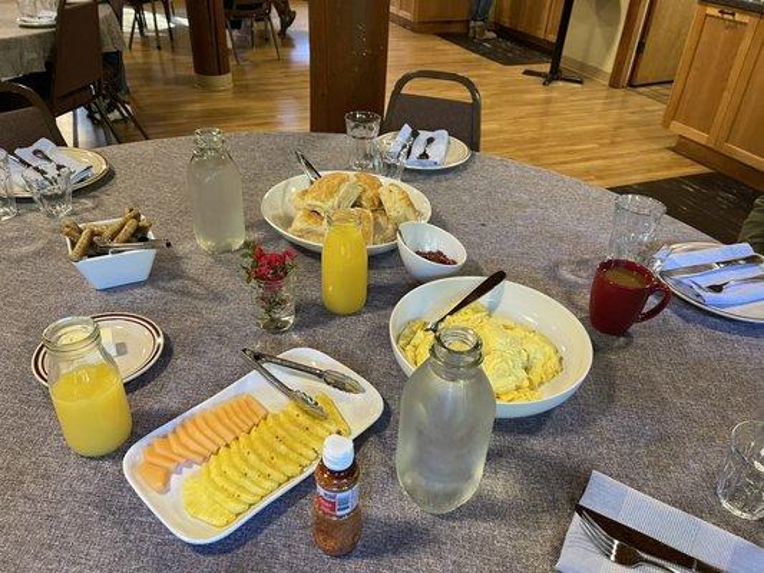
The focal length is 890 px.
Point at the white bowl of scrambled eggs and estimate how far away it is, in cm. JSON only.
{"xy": [508, 337], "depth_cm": 115.2}
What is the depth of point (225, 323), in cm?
122.7
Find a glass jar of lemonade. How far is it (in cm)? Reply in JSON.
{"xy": [86, 387], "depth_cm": 100.0}
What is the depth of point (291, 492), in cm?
98.9
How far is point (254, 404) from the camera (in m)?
1.074
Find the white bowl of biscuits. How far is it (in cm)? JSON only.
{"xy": [337, 194], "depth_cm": 139.3}
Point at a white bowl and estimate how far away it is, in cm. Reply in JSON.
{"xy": [515, 311], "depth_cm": 126.3}
